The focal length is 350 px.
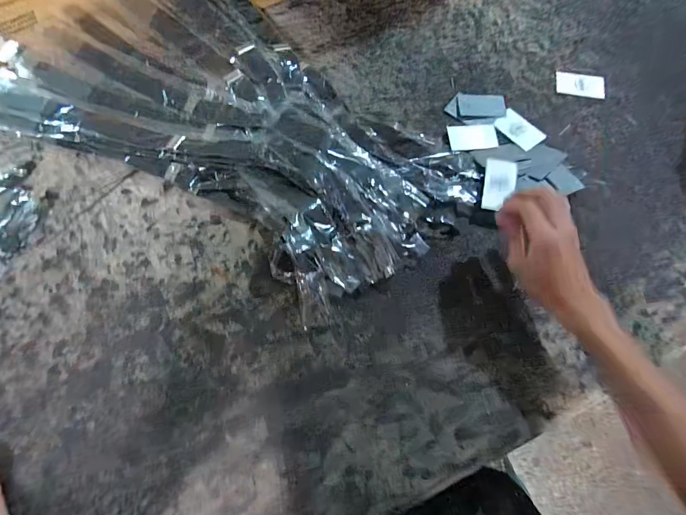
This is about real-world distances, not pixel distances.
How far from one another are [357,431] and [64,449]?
340mm

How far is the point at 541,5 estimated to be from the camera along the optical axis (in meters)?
0.582

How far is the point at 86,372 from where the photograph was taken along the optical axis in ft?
1.418

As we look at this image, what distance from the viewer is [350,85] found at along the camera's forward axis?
21.70 inches

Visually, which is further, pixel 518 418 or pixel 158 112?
pixel 158 112

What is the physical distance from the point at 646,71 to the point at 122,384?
33.63 inches

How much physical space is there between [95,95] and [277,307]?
1.436ft

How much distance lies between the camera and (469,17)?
58.1 centimetres

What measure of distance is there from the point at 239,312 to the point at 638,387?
1.460 feet

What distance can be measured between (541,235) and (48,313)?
0.609 meters

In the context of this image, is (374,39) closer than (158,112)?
No

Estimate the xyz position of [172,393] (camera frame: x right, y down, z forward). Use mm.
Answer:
(-207, 164, 423)

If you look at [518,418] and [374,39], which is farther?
[374,39]

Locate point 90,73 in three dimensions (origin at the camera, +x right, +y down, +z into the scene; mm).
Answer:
(-388, -284, 538)

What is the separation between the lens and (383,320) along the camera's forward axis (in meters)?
0.442

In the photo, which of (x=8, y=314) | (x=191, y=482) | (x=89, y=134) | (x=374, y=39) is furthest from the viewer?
(x=374, y=39)

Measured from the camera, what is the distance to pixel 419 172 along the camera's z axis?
0.472 metres

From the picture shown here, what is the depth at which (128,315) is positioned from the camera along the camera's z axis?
0.453 m

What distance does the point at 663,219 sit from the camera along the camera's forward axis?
17.96 inches

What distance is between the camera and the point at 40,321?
458mm

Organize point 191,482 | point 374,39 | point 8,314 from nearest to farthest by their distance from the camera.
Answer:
point 191,482
point 8,314
point 374,39

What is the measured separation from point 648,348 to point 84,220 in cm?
76.4

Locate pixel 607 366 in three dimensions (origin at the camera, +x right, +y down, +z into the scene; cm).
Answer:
(27.8, 11.4, 36.8)
